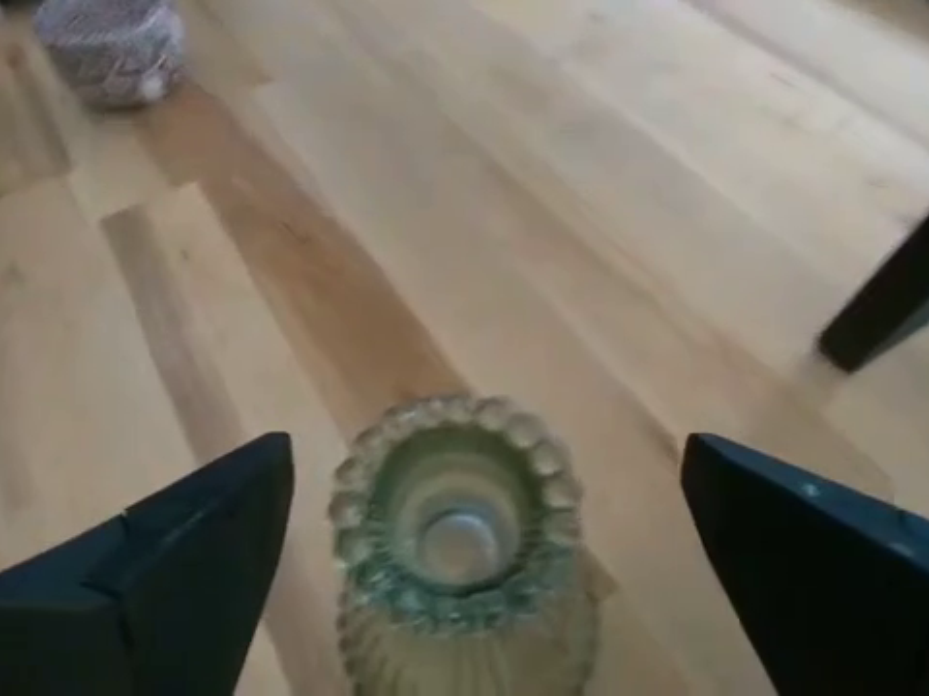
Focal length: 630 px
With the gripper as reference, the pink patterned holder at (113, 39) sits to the left.
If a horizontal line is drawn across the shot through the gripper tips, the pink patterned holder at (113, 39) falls above it.
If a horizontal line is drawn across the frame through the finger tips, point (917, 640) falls below it.
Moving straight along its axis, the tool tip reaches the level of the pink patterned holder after 214 mm.
